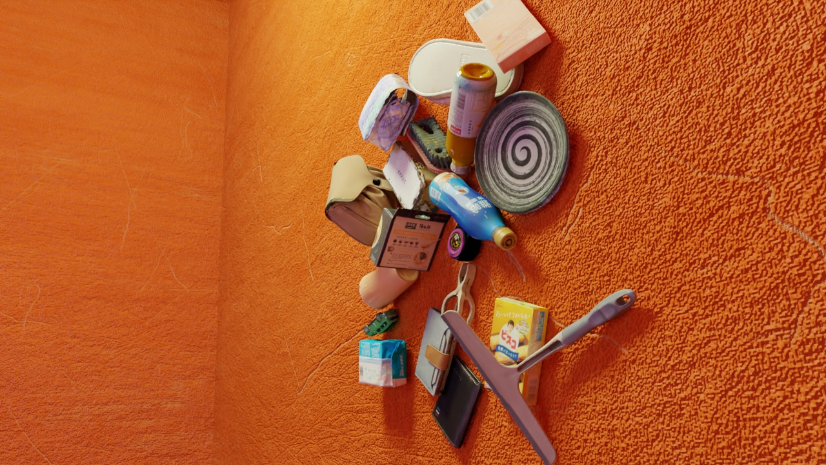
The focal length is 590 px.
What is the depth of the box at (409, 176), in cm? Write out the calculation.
Opposite edges: (385, 163), (435, 208)
Actual size ≈ 13.1 cm
Size in the image = √((435 − 385)² + (208 − 163)²) = 67 px
Distance = focal length × actual size / size in the image = 590 × 13.1 / 67 = 115.4 cm
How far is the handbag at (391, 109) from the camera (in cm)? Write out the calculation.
Opposite edges: (402, 77), (368, 142)
Actual size ≈ 14.8 cm
Size in the image = √((402 − 368)² + (142 − 77)²) = 73 px
Distance = focal length × actual size / size in the image = 590 × 14.8 / 73 = 119.6 cm
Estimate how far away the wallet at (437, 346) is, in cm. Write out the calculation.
Opposite edges: (440, 312), (424, 386)
Actual size ≈ 13.1 cm
Size in the image = √((440 − 424)² + (386 − 312)²) = 76 px
Distance = focal length × actual size / size in the image = 590 × 13.1 / 76 = 101.7 cm
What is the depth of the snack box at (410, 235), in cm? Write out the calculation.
Opposite edges: (371, 259), (450, 216)
Actual size ≈ 16.5 cm
Size in the image = √((450 − 371)² + (259 − 216)²) = 90 px
Distance = focal length × actual size / size in the image = 590 × 16.5 / 90 = 108.2 cm
